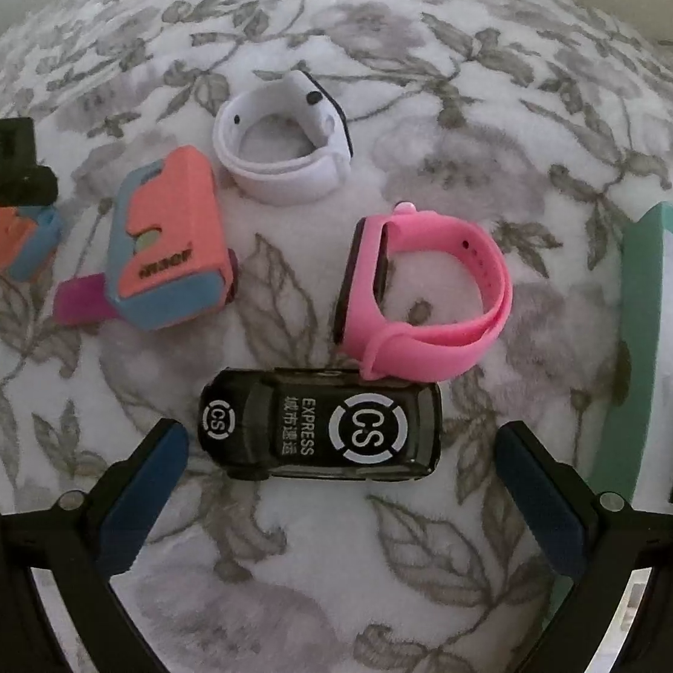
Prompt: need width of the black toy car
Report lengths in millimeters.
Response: I'd put it at 29 mm.

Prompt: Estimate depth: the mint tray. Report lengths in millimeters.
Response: About 103 mm.

